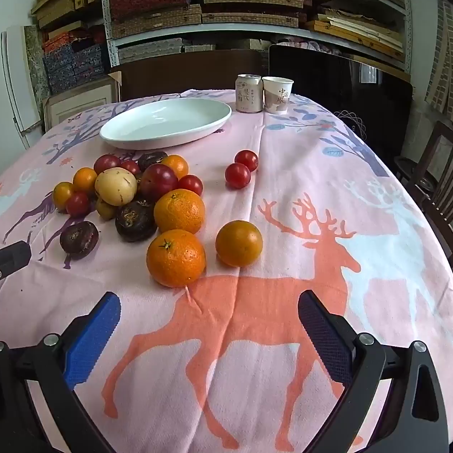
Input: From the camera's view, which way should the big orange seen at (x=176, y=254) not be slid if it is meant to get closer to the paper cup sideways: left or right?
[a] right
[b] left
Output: [b]
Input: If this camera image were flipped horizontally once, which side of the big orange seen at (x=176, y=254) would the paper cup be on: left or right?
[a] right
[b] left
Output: [b]
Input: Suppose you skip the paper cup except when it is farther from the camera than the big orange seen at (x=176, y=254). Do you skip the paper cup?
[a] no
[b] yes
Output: [a]
